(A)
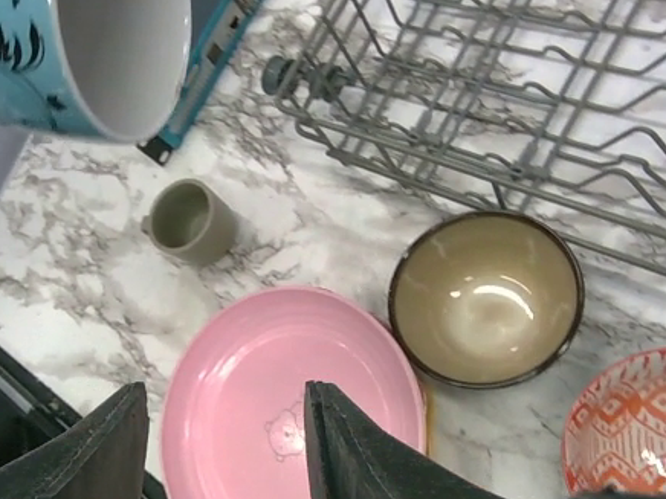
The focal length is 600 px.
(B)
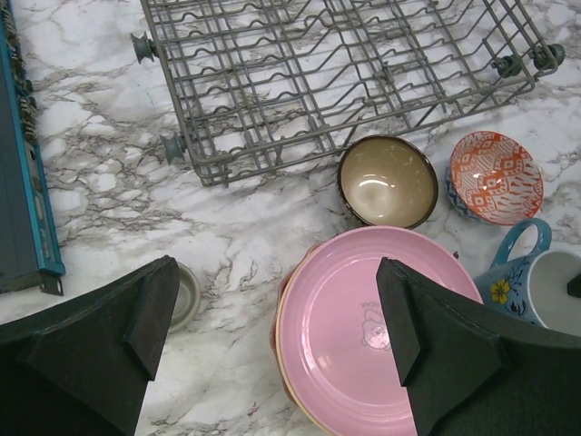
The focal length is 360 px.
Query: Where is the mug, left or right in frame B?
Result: right
